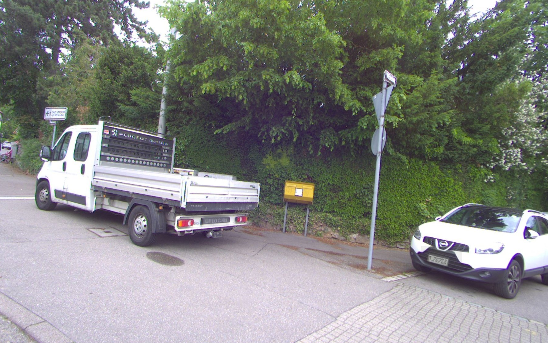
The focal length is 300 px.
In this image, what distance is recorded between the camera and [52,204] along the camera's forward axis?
24.4 ft

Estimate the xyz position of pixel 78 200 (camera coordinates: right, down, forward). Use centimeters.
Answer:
(-427, 61, 653)

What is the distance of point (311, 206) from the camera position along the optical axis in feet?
29.5

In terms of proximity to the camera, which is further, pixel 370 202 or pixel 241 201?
pixel 370 202

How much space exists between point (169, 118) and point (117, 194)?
14.9 feet

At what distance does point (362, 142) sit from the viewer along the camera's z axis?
8.40m

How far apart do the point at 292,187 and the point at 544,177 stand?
9891 millimetres

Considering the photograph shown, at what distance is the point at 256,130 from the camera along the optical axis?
873 centimetres

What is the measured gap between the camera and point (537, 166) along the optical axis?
10.2 metres

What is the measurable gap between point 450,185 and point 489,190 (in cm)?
187

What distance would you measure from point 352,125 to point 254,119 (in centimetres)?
282

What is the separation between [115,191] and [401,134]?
694cm

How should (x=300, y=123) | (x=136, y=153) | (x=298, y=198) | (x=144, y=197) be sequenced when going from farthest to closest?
(x=298, y=198) → (x=300, y=123) → (x=136, y=153) → (x=144, y=197)

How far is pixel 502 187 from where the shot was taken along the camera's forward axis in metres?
10.4

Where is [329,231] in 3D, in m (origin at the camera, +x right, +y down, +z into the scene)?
(1.68, 1.72, 9.06)

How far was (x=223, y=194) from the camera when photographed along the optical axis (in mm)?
5503

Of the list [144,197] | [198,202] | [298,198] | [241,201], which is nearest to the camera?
[198,202]

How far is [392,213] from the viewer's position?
8.90 metres

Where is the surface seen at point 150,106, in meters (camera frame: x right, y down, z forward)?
(-4.05, -2.06, 9.95)

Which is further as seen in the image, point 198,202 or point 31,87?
point 31,87

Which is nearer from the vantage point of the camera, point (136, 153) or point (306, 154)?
point (136, 153)

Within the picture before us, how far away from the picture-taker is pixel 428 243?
19.9ft

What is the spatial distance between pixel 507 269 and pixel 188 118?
8.71 m
